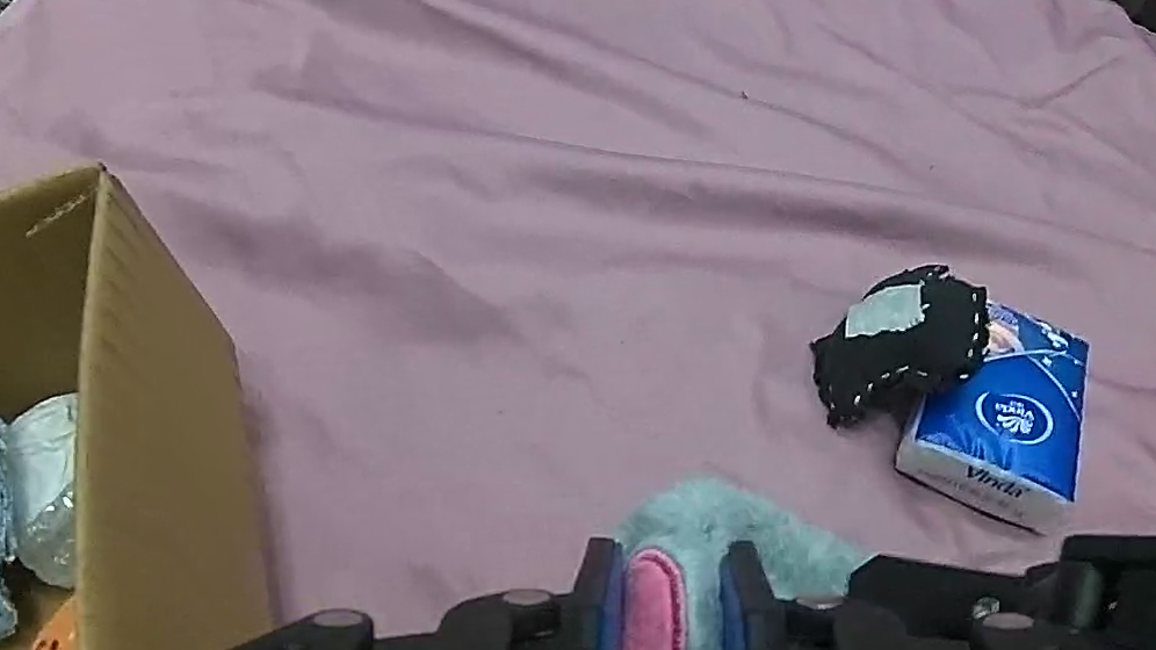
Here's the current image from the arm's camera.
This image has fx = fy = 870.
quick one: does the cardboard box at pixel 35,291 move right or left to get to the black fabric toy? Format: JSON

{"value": "right"}

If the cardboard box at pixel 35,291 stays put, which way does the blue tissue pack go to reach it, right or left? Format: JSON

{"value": "left"}

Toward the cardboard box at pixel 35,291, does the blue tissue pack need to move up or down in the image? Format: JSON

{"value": "up"}

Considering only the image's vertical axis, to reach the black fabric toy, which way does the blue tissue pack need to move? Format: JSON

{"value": "up"}

